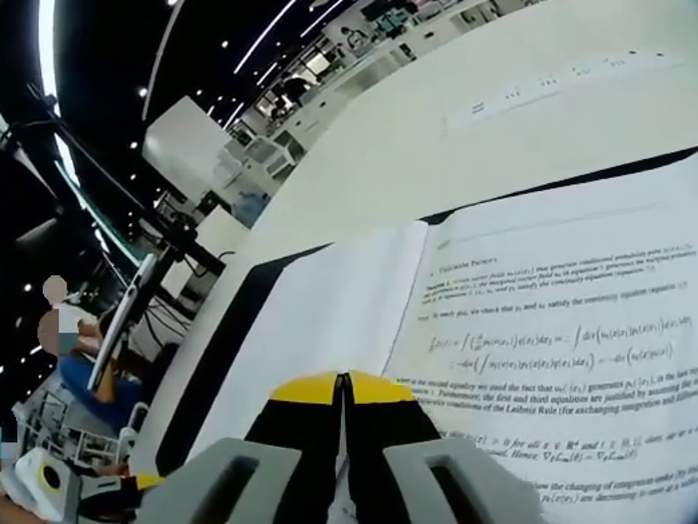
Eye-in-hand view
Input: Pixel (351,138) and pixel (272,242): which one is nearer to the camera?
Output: pixel (272,242)
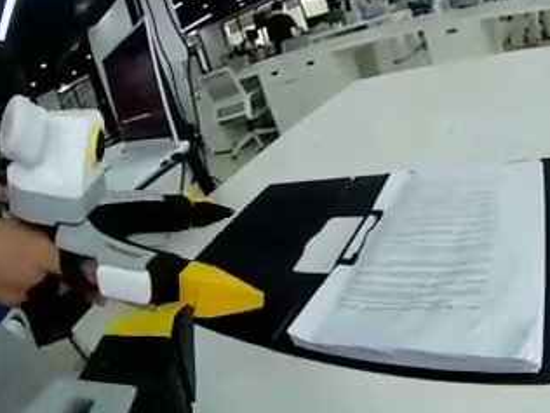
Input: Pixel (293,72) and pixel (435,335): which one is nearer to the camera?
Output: pixel (435,335)
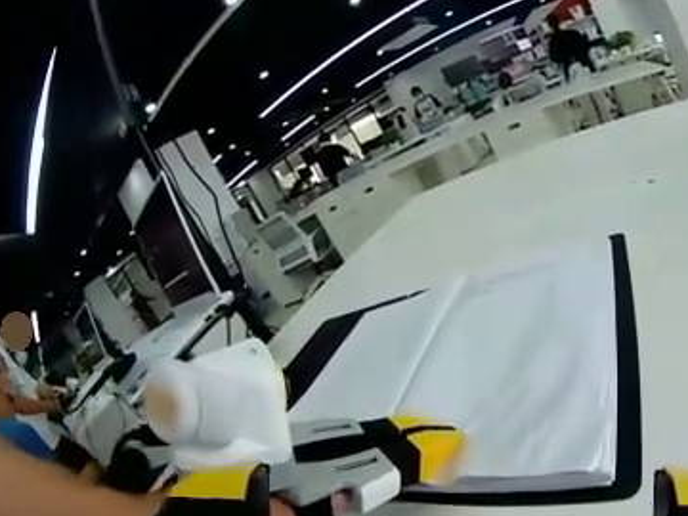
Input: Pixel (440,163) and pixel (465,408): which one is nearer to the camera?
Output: pixel (465,408)
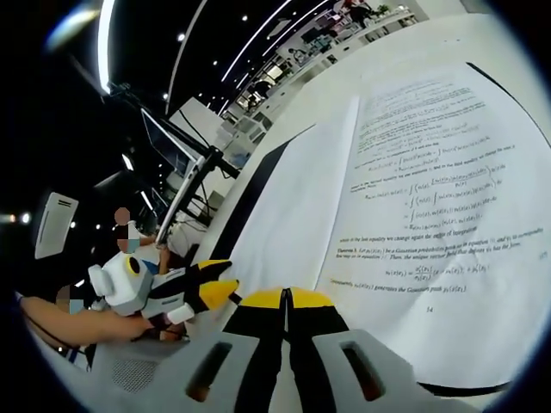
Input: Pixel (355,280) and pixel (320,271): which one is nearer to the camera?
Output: pixel (355,280)
